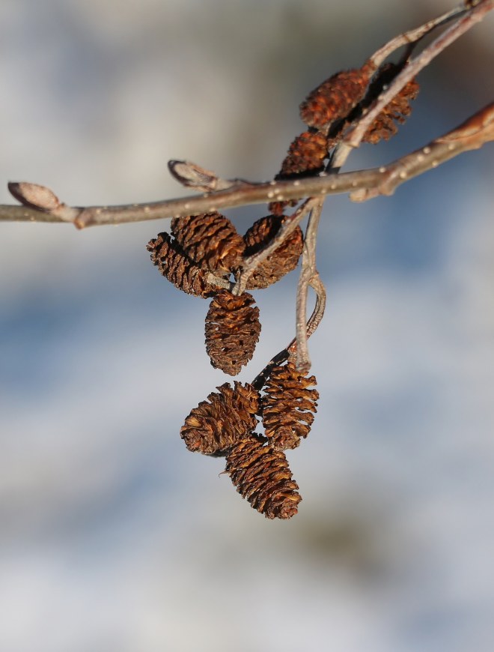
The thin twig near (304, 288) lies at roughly 17.2 cm from the camera.
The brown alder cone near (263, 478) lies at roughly 17.9 cm from the camera.
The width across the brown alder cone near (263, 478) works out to 1.0 cm.
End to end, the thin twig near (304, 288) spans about 2.7 cm.
